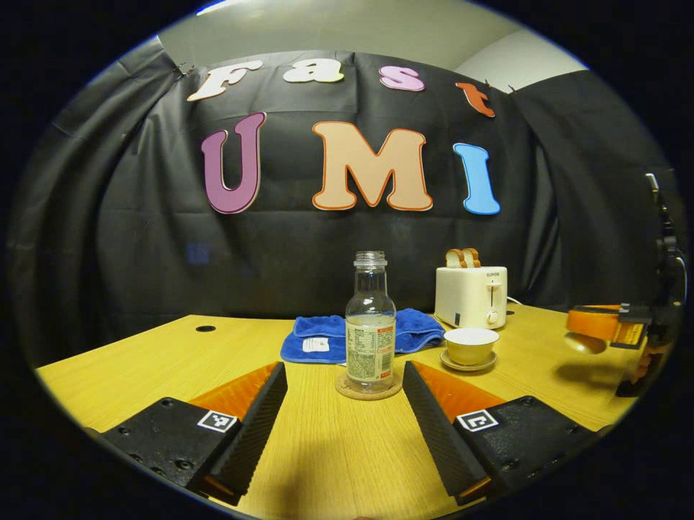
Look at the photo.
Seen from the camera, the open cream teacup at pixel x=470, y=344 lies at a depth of 0.26 m.
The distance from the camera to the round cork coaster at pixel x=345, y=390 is 0.25 m.
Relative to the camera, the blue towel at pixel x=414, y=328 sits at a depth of 0.40 m.
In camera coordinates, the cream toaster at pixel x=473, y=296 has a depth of 0.41 m.
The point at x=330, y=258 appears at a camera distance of 0.59 m.
